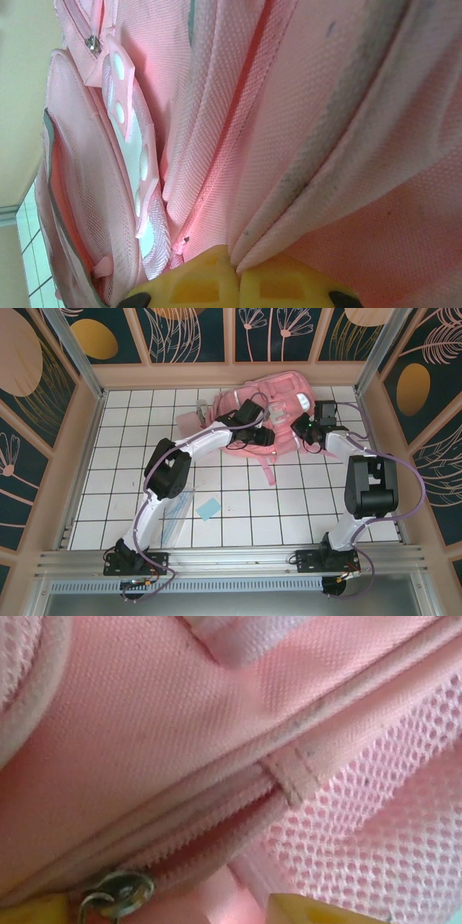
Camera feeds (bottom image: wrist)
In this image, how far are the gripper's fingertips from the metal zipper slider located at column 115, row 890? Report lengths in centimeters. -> Distance is 1.5 cm.
